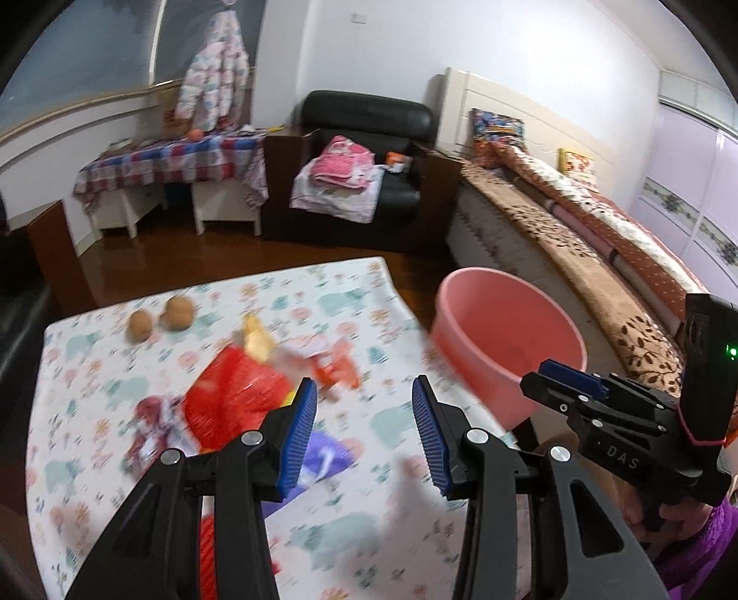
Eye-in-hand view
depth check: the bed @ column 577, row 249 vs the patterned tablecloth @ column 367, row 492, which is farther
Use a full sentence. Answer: Out of the bed @ column 577, row 249 and the patterned tablecloth @ column 367, row 492, the one further from the camera is the bed.
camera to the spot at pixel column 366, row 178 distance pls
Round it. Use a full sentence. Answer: From the viewpoint of this photo, the spot at pixel column 366, row 178 is 116 centimeters away.
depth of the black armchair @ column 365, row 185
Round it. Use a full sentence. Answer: The z-distance from the camera to the black armchair @ column 365, row 185 is 116 centimeters.
